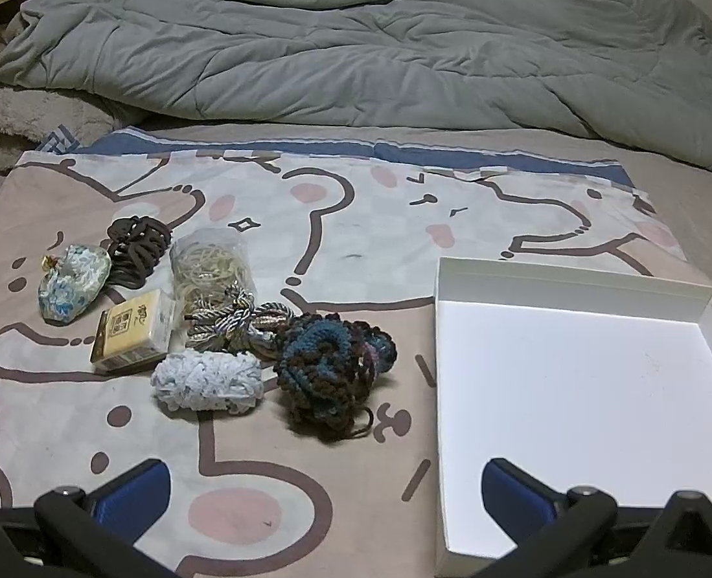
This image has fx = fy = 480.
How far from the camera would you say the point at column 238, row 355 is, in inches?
13.6 in
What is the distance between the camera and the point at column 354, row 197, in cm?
58.2 cm
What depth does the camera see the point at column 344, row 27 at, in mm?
896 mm
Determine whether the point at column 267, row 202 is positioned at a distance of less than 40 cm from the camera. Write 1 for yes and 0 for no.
0
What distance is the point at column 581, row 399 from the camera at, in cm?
36.7 cm
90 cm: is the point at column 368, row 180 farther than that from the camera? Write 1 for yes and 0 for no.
0
